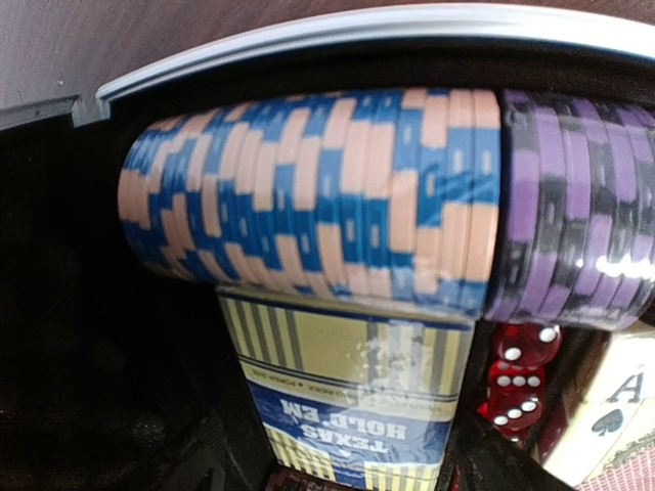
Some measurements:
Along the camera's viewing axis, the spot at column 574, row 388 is 7.0 cm out.
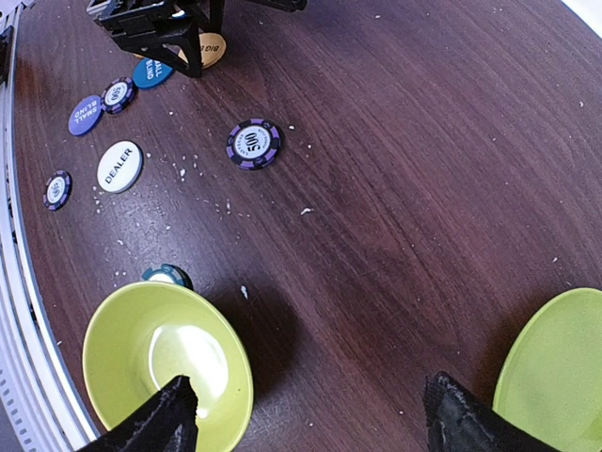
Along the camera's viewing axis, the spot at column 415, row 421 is 17.8 cm out.
